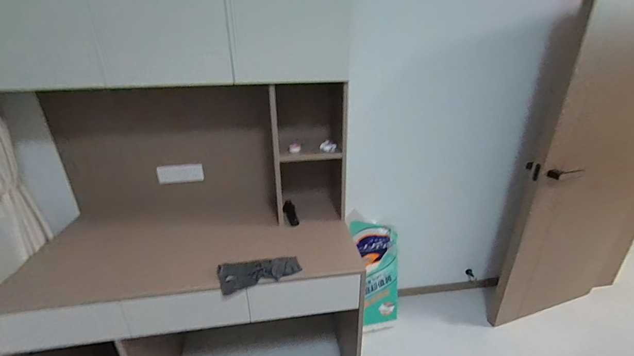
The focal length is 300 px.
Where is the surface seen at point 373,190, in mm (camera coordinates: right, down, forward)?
(424, 90, 2223)

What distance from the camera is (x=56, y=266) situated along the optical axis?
43.66 inches

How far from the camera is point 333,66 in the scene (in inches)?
46.21

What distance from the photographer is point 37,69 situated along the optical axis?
3.078 ft

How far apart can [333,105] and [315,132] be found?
0.554ft

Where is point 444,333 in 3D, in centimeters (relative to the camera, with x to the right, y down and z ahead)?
(70.9, 86.7, 166.7)

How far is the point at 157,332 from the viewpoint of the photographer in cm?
101.6

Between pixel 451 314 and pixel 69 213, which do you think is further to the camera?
pixel 451 314

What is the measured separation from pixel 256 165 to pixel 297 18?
25.81 inches

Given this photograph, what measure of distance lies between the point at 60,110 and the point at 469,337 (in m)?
2.210

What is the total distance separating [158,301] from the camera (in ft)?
3.345

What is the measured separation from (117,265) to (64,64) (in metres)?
0.785

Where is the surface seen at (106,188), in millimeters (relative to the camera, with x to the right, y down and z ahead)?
(-875, 42, 1246)

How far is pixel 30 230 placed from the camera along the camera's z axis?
1.099 m

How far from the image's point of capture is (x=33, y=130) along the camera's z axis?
1168mm

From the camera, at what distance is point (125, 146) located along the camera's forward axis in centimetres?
126.9

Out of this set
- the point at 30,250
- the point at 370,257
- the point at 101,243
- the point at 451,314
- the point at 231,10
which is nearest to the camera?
the point at 231,10

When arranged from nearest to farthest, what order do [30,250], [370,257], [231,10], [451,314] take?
[231,10] → [30,250] → [370,257] → [451,314]

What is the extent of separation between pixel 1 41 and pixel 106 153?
47.2 centimetres

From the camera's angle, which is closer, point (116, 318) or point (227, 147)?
point (116, 318)

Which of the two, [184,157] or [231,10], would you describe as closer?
[231,10]

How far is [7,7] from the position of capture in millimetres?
844

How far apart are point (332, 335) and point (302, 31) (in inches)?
58.51
